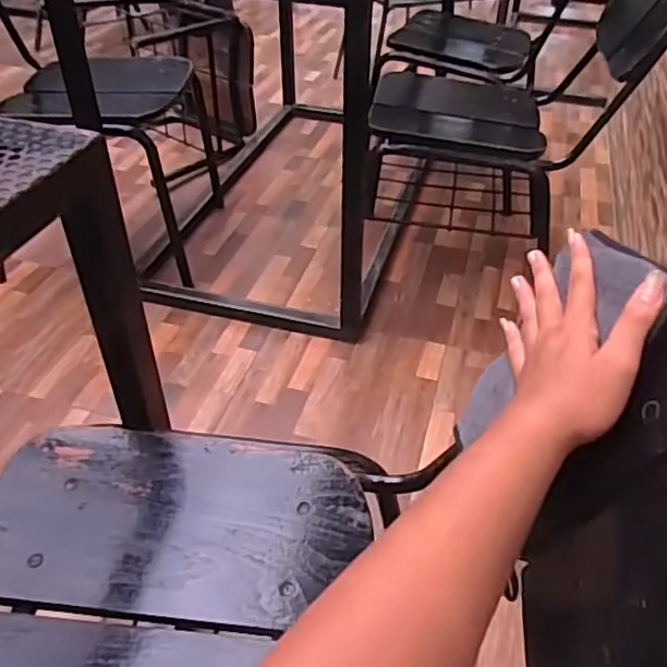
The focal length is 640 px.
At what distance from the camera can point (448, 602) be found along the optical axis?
0.322 metres

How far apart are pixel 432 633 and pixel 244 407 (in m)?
1.012

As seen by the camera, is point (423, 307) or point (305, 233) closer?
point (423, 307)

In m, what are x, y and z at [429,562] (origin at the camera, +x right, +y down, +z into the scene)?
(0.050, 0.117, 0.334)

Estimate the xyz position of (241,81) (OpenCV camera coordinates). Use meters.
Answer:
(-0.285, -0.782, 1.978)

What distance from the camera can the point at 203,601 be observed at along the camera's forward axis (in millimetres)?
600

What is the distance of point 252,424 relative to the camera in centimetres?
126.9

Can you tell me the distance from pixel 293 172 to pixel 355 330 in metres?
0.783

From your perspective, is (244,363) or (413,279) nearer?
(244,363)

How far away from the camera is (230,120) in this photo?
6.639ft

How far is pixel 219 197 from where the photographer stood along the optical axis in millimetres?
1841

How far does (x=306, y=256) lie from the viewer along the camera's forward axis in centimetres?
167.4

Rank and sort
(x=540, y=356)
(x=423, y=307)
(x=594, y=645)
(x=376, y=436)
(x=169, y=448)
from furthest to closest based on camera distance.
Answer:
(x=423, y=307)
(x=376, y=436)
(x=169, y=448)
(x=540, y=356)
(x=594, y=645)

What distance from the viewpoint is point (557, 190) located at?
191.7 cm

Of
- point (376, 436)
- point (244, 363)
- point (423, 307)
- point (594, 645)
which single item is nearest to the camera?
point (594, 645)

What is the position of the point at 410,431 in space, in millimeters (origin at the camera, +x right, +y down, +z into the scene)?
(148, 187, 1243)

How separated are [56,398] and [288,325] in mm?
495

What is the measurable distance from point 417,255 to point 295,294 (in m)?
0.351

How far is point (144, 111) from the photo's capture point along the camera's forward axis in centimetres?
140.7

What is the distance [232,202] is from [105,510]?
1.333 metres

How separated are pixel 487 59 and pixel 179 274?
109.5cm

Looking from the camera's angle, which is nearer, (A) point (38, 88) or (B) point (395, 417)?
(B) point (395, 417)

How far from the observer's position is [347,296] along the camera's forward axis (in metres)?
1.363
